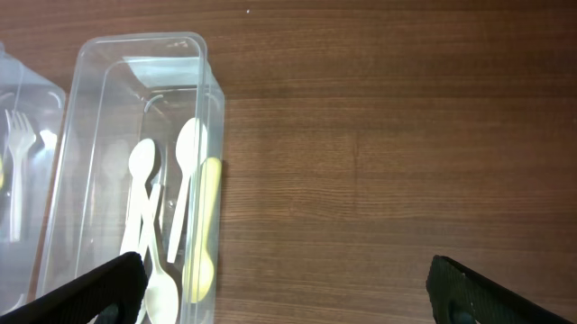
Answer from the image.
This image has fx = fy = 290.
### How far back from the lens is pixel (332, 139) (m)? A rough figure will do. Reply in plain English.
It's 0.35 m away.

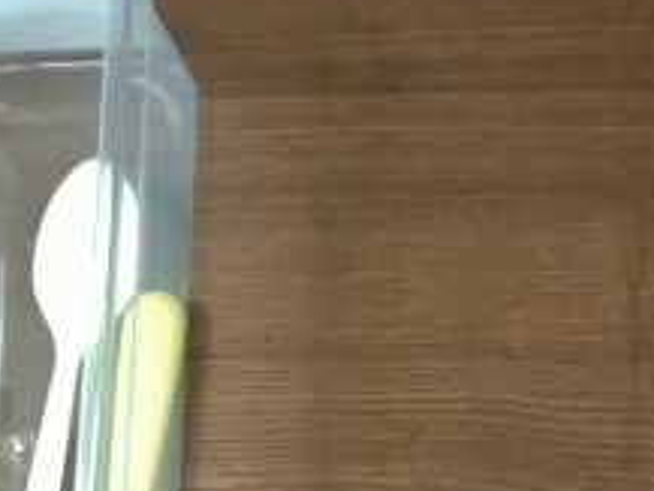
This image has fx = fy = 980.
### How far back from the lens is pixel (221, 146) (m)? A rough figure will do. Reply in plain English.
It's 0.37 m away.

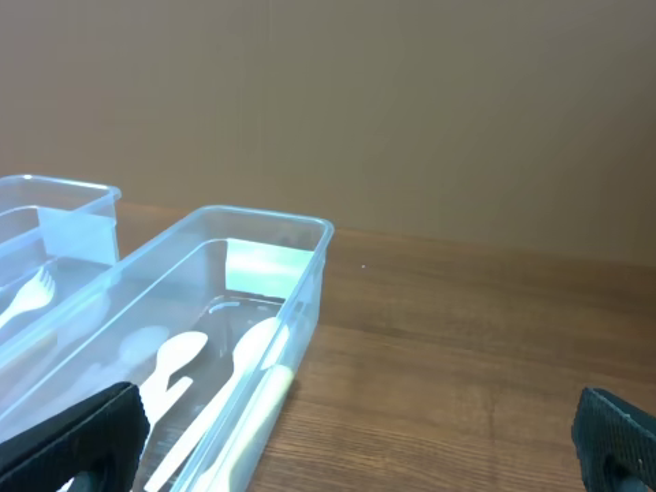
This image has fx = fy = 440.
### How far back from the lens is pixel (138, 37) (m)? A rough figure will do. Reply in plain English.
It's 0.58 m away.

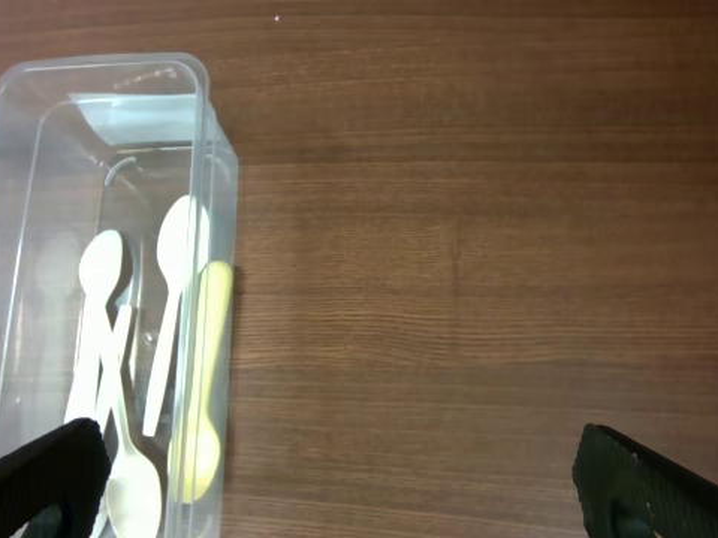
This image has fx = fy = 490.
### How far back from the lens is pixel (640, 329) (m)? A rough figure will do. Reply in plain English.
It's 0.33 m away.

